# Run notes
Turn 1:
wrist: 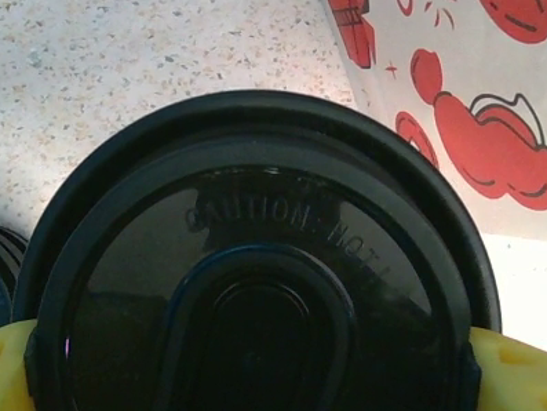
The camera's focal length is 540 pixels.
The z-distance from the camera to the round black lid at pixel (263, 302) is 3.4 in.
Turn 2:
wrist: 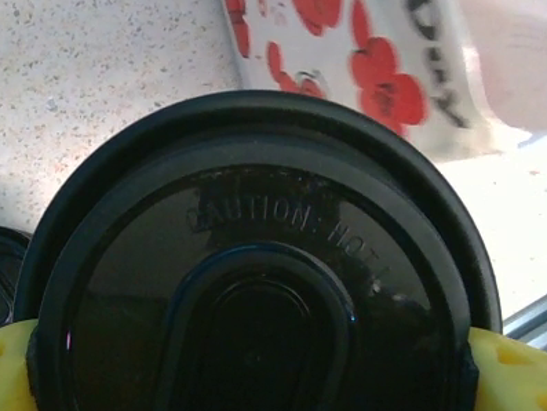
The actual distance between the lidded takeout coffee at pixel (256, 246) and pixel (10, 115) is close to 12.9 in.
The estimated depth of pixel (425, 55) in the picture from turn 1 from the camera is 7.8 in.
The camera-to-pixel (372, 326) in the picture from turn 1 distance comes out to 3.5 in.
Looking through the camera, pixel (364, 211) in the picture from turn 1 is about 3.3 in away.
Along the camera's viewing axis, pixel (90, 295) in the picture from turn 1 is 3.4 in out.
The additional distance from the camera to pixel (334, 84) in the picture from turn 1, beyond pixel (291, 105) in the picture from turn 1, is 8.5 in.
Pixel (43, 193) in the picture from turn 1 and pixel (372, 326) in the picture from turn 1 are 9.4 in apart.
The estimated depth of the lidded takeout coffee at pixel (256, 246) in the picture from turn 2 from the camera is 3.3 in.
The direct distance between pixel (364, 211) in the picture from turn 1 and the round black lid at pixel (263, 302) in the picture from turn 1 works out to 0.8 in.
